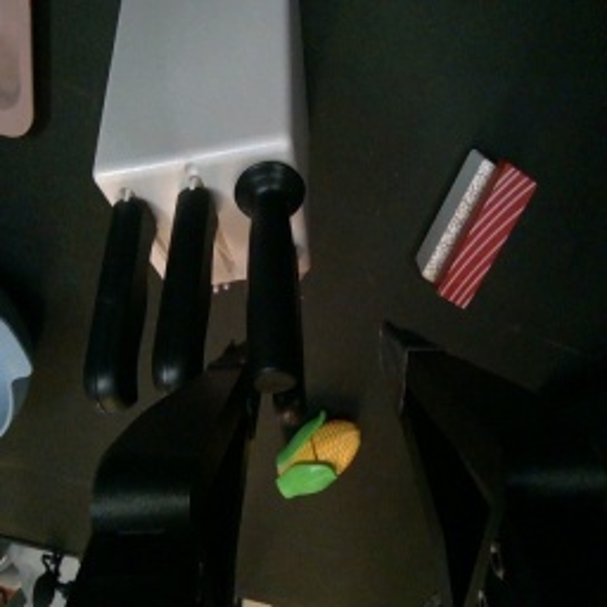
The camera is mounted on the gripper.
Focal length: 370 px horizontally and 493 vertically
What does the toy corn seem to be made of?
It seems to be made of plastic.

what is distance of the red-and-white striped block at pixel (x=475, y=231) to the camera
24 cm

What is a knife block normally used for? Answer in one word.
Storage

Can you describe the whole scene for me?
A dark tabletop is seen from above, with a pale block holding black-handled tools, a striped rectangular item and a small yellow and green toy corn. Two black gripper fingers reach in from the bottom. Parts of a light blue object and a pinkish object show at the left edge.

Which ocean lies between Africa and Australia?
The Indian Ocean

